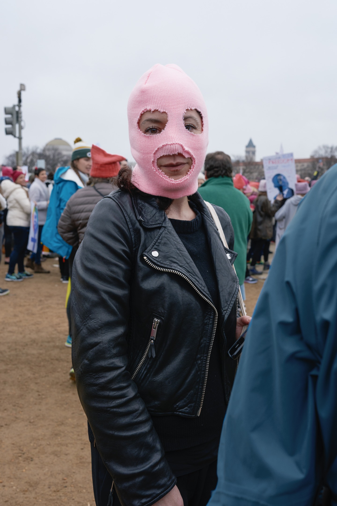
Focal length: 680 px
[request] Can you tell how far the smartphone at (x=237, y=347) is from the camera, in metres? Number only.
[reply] 1.768
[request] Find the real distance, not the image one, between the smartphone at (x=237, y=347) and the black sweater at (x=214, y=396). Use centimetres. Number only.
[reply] 14.0
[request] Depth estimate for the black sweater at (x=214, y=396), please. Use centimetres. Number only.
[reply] 175.2
